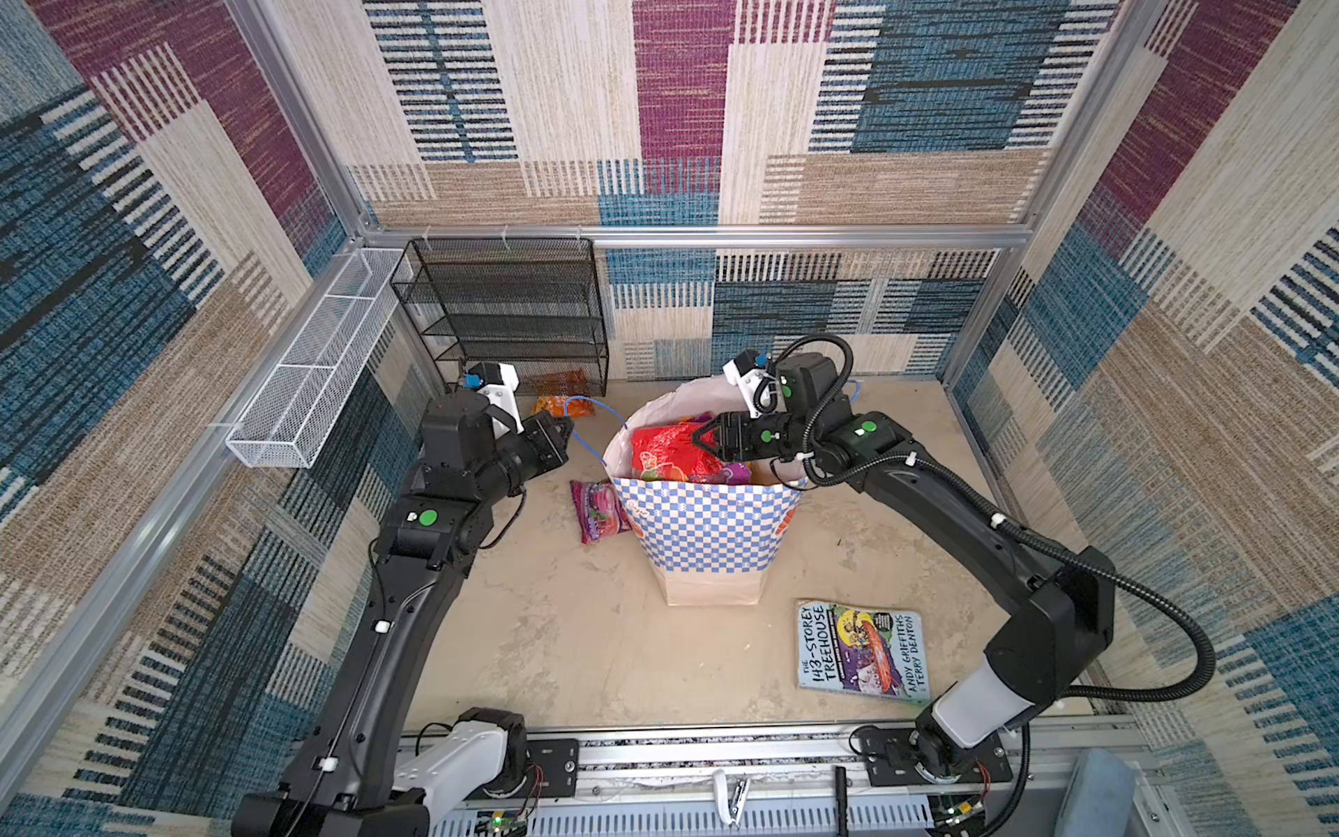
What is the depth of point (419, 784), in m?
0.47
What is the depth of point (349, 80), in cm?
77.7
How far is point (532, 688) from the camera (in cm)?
81.8
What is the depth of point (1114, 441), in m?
0.81
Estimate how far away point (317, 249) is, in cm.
86.0
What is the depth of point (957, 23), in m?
0.75
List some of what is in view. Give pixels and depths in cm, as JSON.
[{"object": "black wire shelf rack", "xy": [534, 305], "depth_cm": 111.7}, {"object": "treehouse children's book", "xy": [842, 646], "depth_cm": 83.1}]
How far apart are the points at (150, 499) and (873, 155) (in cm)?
109.4
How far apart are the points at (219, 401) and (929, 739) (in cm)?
98.4
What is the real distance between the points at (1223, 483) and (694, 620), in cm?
72.5
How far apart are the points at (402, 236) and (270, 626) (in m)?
0.66
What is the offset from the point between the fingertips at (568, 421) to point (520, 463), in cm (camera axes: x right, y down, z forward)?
-3.0, 5.0, -12.0
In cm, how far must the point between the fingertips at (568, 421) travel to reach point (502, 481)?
16.5
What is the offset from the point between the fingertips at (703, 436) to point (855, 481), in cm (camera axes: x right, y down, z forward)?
15.7, 4.9, -20.1
